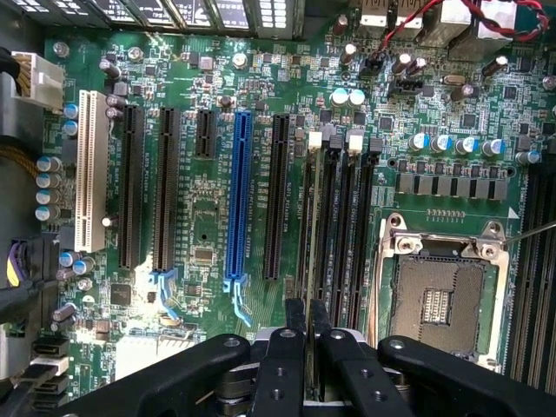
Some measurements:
[INFO] camera range to the CPU socket at (439, 303): 0.193 meters.
[INFO] real distance the CPU socket at (439, 303) to the ram at (313, 209): 0.090 meters.
[INFO] distance from camera to the spot at pixel (427, 201): 0.191 meters.
[INFO] camera depth of the spot at pixel (261, 288): 0.196 meters.
